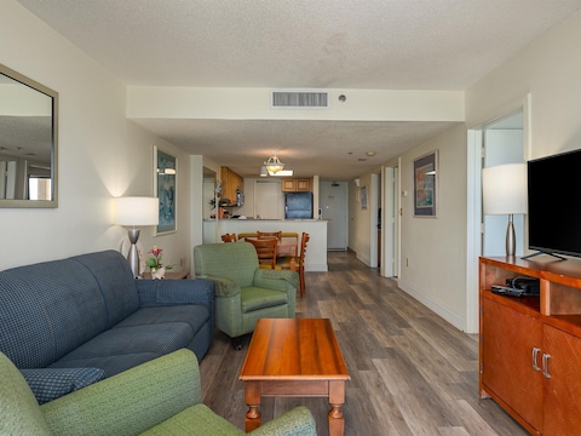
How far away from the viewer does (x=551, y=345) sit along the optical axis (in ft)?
5.23

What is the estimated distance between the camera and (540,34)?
2342 millimetres

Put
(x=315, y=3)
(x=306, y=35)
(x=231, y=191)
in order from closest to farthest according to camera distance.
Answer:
(x=315, y=3) → (x=306, y=35) → (x=231, y=191)

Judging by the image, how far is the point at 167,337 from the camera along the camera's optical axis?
77.8 inches

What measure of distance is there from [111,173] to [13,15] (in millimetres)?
1349

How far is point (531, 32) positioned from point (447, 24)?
645 millimetres

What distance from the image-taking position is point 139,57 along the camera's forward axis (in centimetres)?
275

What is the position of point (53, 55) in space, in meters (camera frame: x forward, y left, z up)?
(2.33, 1.65, 1.13)

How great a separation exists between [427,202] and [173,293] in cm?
325

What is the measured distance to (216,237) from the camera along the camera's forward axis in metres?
6.01

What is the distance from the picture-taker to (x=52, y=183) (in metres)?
2.27

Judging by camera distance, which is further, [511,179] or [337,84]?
[337,84]

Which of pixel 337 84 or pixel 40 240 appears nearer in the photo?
pixel 40 240

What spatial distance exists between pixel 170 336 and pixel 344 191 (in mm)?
9029

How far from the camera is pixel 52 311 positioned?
178cm

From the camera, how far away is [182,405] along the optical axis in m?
1.27

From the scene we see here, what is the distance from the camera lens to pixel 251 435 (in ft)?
3.06

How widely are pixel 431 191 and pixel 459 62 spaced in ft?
5.79

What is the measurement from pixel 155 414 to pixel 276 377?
55 cm

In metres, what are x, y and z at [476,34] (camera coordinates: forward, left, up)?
(2.35, -1.31, 1.29)

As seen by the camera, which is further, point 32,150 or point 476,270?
point 476,270

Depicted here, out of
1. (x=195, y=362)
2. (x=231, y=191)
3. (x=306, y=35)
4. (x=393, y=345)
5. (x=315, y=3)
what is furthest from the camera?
(x=231, y=191)

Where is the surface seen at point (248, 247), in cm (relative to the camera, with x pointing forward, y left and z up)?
(365, 46, -33)
